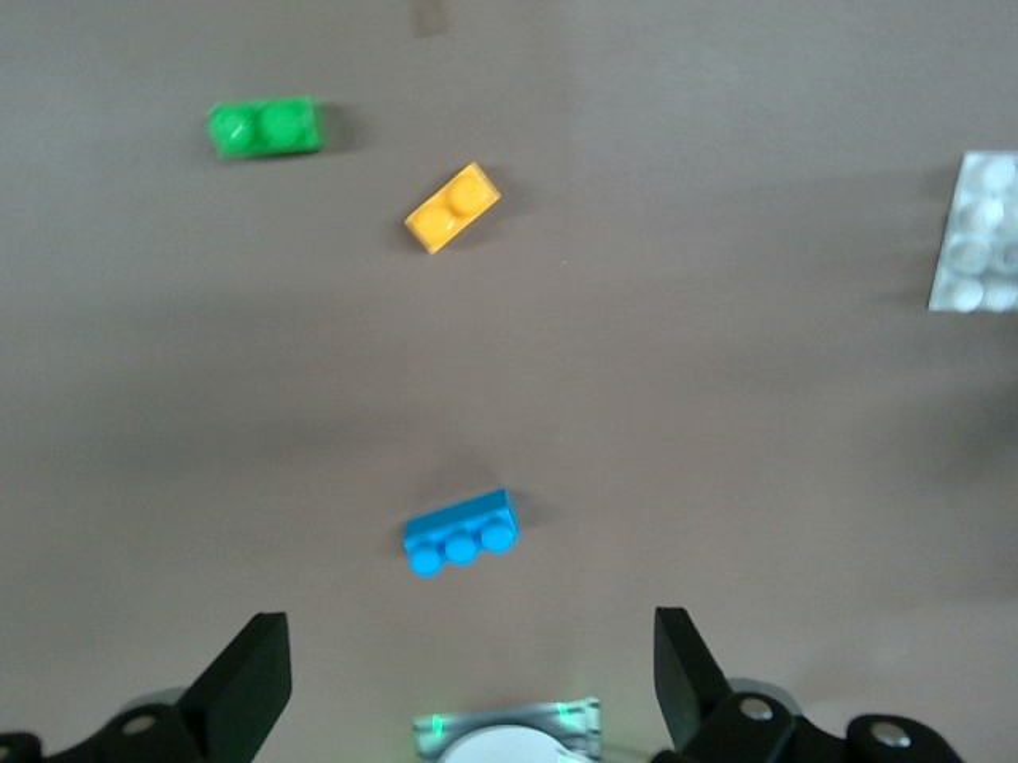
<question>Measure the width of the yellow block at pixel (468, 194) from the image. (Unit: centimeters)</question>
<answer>Around 2.8 centimeters across.</answer>
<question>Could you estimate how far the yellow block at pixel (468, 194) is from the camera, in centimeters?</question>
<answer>Depth: 42.1 centimeters.</answer>
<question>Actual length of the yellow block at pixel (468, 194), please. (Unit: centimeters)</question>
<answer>6.3 centimeters.</answer>
